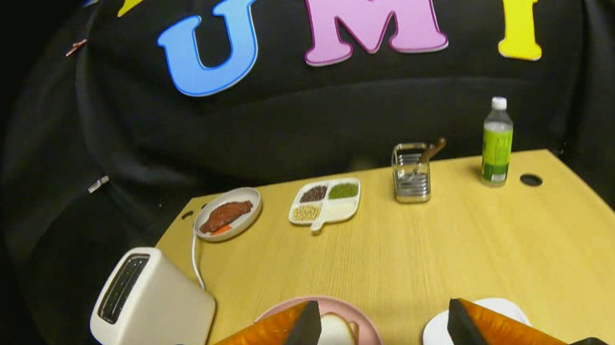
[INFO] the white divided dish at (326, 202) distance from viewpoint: 57.3 cm
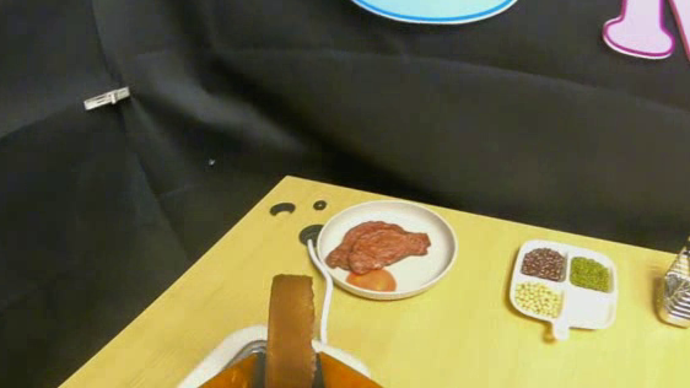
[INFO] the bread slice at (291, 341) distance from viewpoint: 11.1 cm
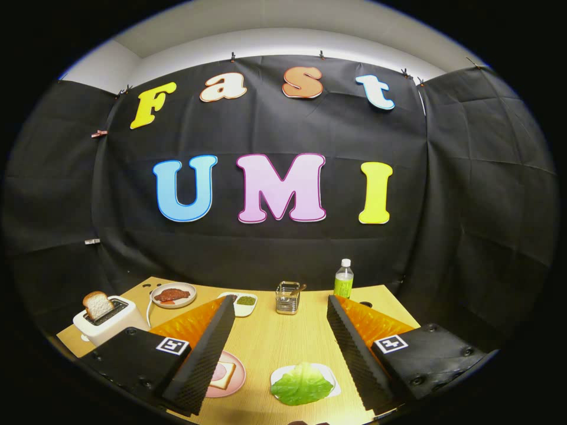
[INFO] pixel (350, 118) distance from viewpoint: 76.7 cm
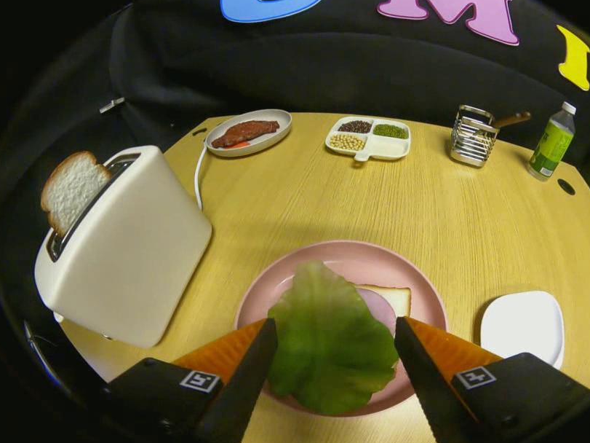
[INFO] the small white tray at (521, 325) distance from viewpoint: 14.2 cm
